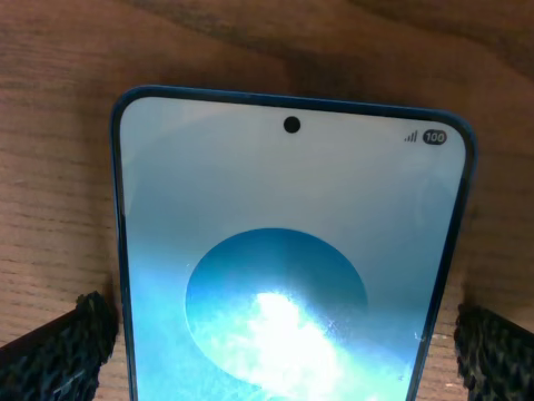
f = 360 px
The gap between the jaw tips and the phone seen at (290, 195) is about 1.5 inches.
